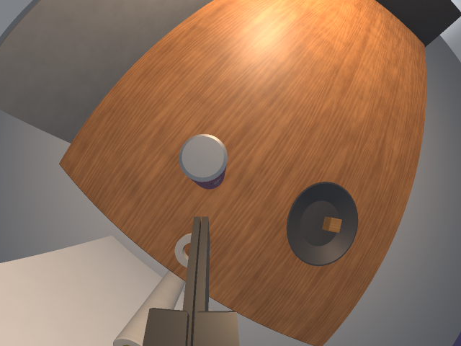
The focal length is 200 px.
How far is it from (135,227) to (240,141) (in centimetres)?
24.5

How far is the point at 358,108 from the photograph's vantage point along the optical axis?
382 millimetres

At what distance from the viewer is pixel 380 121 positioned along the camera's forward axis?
383 mm

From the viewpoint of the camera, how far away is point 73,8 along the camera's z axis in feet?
0.851

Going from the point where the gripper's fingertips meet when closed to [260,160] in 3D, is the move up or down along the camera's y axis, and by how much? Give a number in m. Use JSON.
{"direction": "up", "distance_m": 0.055}

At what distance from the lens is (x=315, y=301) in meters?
0.317

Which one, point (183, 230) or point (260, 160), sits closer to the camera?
point (183, 230)

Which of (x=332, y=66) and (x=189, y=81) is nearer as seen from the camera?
(x=189, y=81)

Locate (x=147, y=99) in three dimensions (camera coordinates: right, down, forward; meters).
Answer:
(-0.163, -0.146, 0.356)

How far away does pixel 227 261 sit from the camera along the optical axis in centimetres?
32.2

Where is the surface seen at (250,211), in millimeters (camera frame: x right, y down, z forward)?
(34, 66, 337)

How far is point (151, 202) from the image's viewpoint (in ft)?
1.080

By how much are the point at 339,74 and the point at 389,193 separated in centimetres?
30.5

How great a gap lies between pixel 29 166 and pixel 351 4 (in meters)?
1.983

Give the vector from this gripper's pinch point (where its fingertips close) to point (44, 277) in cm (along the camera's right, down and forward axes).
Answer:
(-49.6, 26.0, 21.5)

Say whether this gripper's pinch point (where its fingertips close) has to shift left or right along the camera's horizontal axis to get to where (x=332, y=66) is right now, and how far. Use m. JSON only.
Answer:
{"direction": "right", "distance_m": 0.266}

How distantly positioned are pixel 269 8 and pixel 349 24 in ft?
0.895

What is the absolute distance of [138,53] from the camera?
0.590 m

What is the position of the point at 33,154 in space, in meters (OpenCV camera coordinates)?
(-1.355, -0.127, 0.897)

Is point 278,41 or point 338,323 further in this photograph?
point 278,41

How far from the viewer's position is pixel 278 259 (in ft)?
1.072

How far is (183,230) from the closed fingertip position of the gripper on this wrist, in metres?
0.233

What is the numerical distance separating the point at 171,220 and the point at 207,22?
46.2 cm

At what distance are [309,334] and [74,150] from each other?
636 millimetres

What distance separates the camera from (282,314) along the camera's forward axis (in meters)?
0.311
